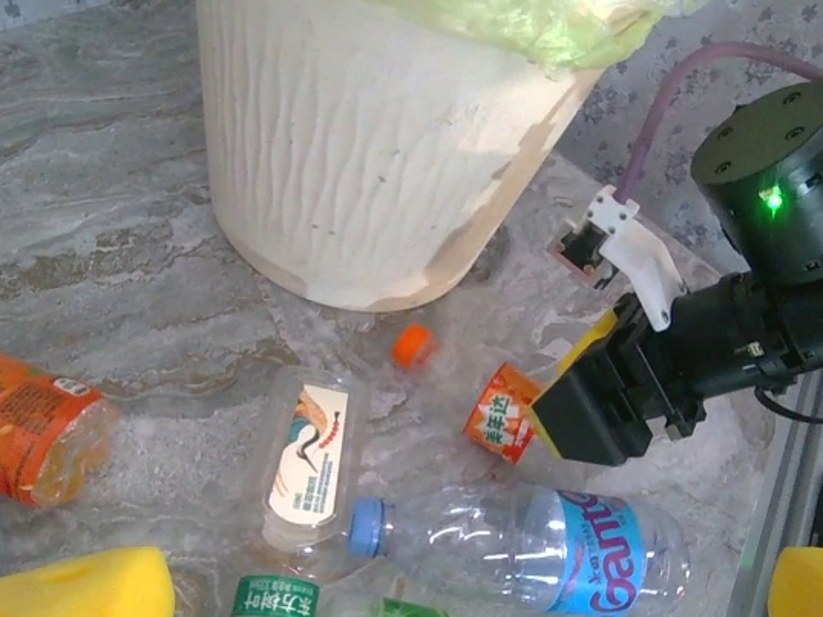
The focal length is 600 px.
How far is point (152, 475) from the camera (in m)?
0.336
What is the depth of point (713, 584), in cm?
42.8
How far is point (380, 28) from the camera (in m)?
0.250
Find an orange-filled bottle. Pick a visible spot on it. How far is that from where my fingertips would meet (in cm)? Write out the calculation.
Where the fingertips would meet: at (469, 582), depth ≈ 9.3 cm
Orange-filled bottle: at (40, 427), depth ≈ 27.1 cm
Forward = object depth − fingertip depth = 27.1 − 9.3 = 17.8 cm
Right of the fingertips ≈ -19.3 cm
Down from the fingertips ≈ -0.2 cm
Total distance = √(forward² + right² + down²) = √(17.8² + (-19.3)² + (-0.2)²) = 26.3 cm
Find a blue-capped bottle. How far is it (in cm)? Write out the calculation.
Location: (537, 547)
Edge pixels: (351, 522), (688, 569)
Span in the image = √((688 − 351)² + (569 − 522)²) = 340 px
Real span ≈ 19.8 cm
Distance = focal length × real span / span in the image = 600 × 19.8 / 340 = 34.9 cm
